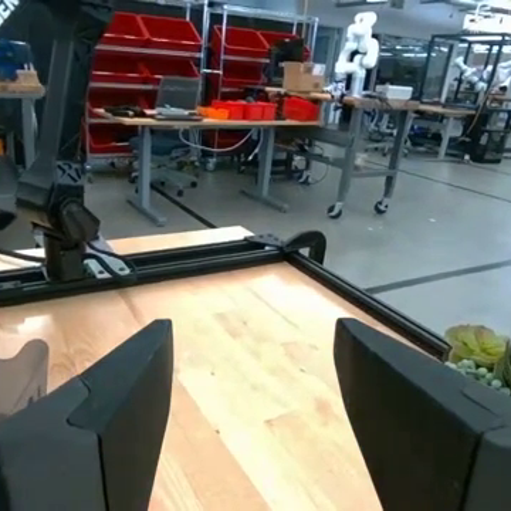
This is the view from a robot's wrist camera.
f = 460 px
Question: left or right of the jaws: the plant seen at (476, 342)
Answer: right

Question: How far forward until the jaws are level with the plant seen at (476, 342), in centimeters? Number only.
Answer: 27.9

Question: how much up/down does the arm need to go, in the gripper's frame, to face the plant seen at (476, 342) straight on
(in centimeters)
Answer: down: 17.1

